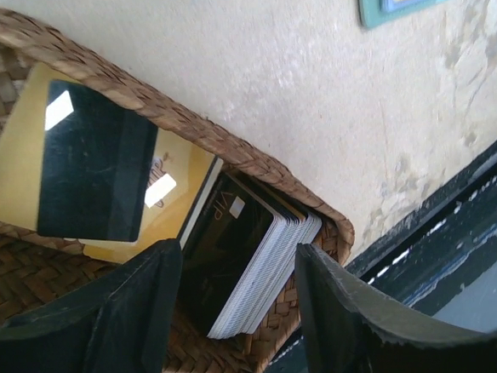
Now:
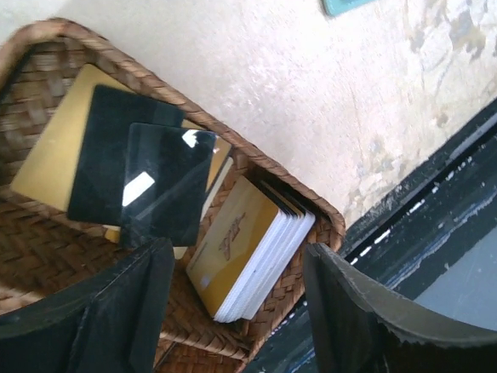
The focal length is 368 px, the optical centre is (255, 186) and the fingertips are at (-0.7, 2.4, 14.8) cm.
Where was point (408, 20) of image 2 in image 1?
[445, 35]
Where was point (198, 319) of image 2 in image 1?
[194, 341]
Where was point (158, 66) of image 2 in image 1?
[182, 77]
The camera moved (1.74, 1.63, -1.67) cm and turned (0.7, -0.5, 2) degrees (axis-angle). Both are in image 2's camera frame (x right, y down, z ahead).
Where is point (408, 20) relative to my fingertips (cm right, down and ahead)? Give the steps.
In image 1: (445, 35)
Lens distortion: small
Corrected for the turn = (445, 35) rotated by (-0.7, 0.5, -2) degrees = (443, 33)
Disparity in x = 443 - 408 = 35 px
Pixels from centre = 443 - 255 = 188 px
Depth = (focal length * move right - pixels from centre * move ahead) / disparity = (368 * 1.74 - 188 * (-1.67)) / 35 = (640.32 - (-313.96)) / 35 = 954.28 / 35 = 27.3 cm
Right of the camera ≈ 11.5 cm
Down from the camera ≈ -12.4 cm
From the fingertips = (right, down, depth) - fingertips = (11.5, -12.4, 27.3) - (-0.7, 2.4, 14.8) = (12.2, -14.8, 12.5) cm
Between the fingers? no
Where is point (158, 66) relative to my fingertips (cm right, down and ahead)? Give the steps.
In image 1: (182, 77)
Lens distortion: small
Corrected for the turn = (182, 77) rotated by (-0.7, 0.5, -2) degrees = (182, 85)
Disparity in x = 182 - 158 = 24 px
Pixels from centre = 182 - 255 = -73 px
Depth = (focal length * move right - pixels from centre * move ahead) / disparity = (368 * 1.74 - (-73) * (-1.67)) / 24 = (640.32 - 121.91) / 24 = 518.41 / 24 = 21.6 cm
Right of the camera = (x - centre x) * depth / focal length = (158 - 255) * 21.6 / 368 = -5.7 cm
Down from the camera = (y - centre y) * depth / focal length = (66 - 186) * 21.6 / 368 = -7.0 cm
From the fingertips = (right, down, depth) - fingertips = (-5.7, -7.0, 21.6) - (-0.7, 2.4, 14.8) = (-5.0, -9.4, 6.8) cm
Between the fingers? no
